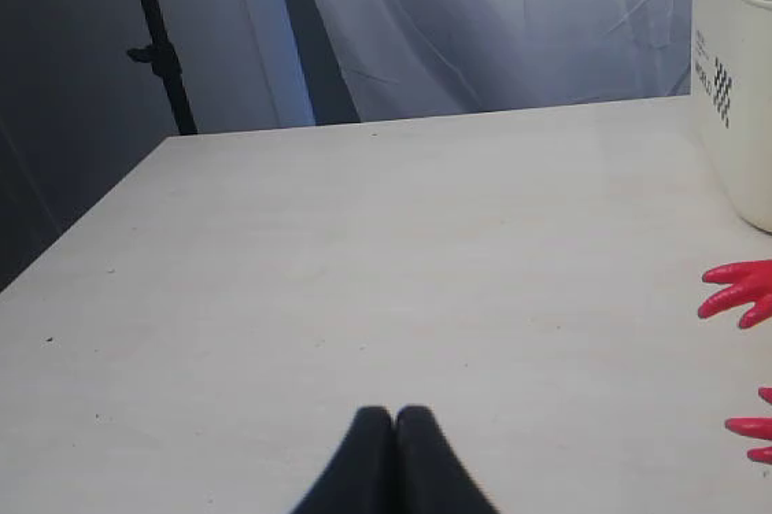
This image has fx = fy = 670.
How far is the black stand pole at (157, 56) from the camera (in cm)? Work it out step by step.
Real size ~ 4.1 cm
Endpoints: (141, 62), (174, 51)
Apparent size = sqrt((174 - 141)**2 + (62 - 51)**2) = 35 px
Depth = focal length * real size / apparent size = 670 * 4.1 / 35 = 78.5 cm
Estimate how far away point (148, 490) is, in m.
0.340
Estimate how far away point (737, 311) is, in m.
0.378
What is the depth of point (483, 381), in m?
0.365
